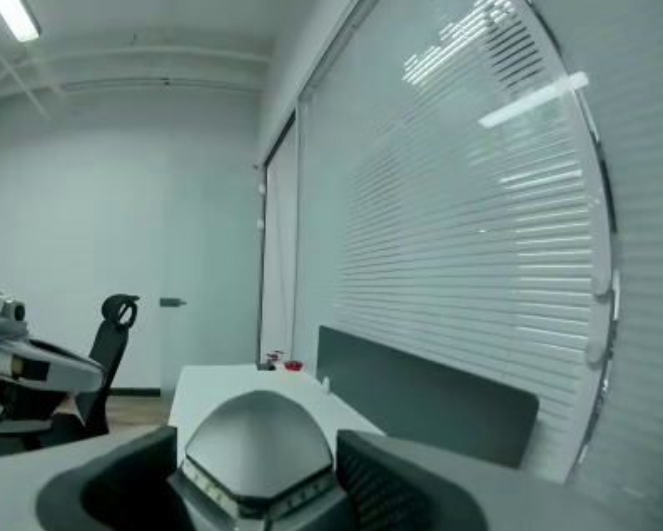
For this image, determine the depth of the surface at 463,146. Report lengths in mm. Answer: approx. 602 millimeters
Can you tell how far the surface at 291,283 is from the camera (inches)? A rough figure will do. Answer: approx. 59 inches
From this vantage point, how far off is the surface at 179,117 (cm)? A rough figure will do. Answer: approx. 224 centimeters
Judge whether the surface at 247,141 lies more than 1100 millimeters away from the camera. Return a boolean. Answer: true
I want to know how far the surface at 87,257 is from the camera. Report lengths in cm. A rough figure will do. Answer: approx. 169 centimeters
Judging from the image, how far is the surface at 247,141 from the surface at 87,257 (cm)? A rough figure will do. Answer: approx. 208 centimeters
